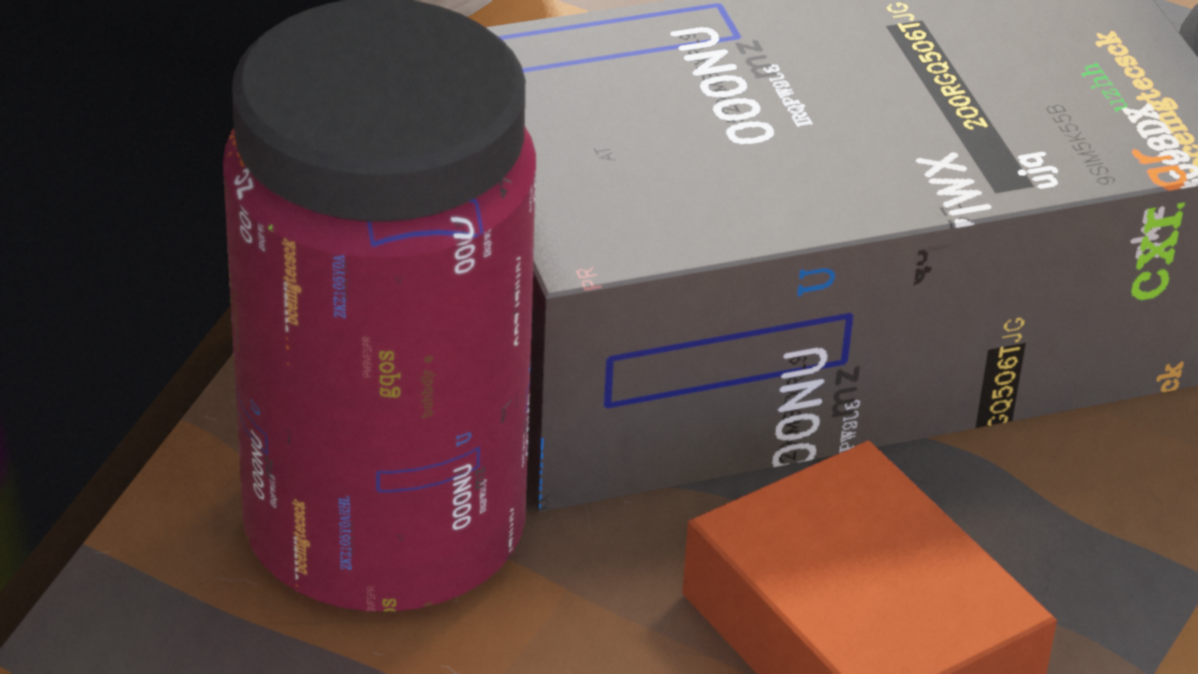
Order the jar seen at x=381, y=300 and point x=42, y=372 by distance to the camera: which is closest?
The jar seen at x=381, y=300, I think.
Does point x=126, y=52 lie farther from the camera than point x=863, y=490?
Yes.
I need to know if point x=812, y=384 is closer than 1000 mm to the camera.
Yes.
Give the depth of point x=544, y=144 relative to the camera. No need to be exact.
Point x=544, y=144 sits about 666 mm away.
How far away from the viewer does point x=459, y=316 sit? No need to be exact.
Point x=459, y=316 sits about 589 mm away.
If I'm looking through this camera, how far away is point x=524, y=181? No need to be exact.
Its depth is about 590 mm.
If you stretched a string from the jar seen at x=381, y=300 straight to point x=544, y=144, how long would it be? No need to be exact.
Estimated: 97 mm.
